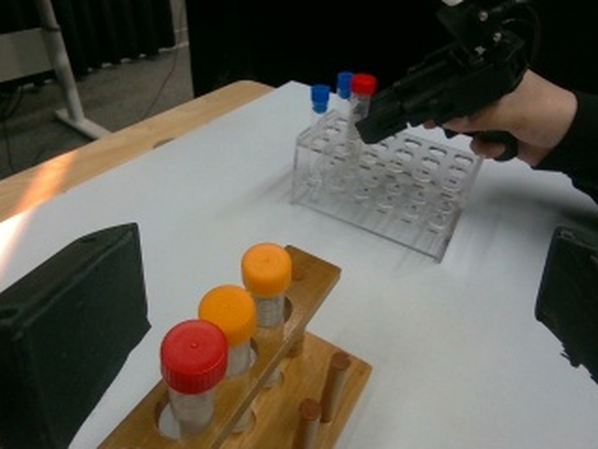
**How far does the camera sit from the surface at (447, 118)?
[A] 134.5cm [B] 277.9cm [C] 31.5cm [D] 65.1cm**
C

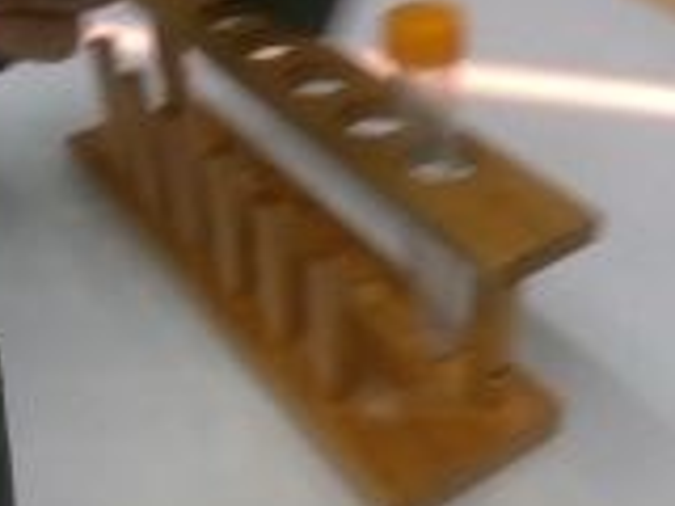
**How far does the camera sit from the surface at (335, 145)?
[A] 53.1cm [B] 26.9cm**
B

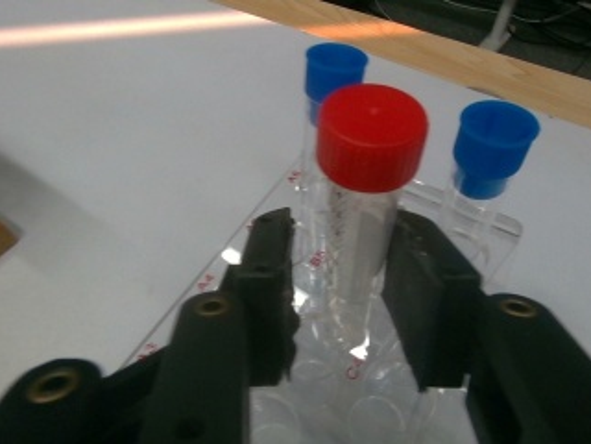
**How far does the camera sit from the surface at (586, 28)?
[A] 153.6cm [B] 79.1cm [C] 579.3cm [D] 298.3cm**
A

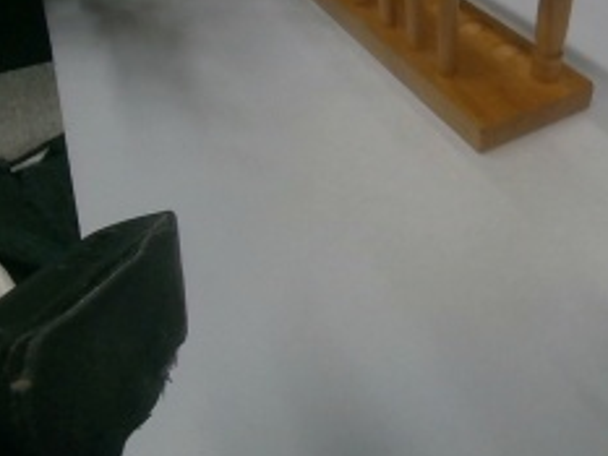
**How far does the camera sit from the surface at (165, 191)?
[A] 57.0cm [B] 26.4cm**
B

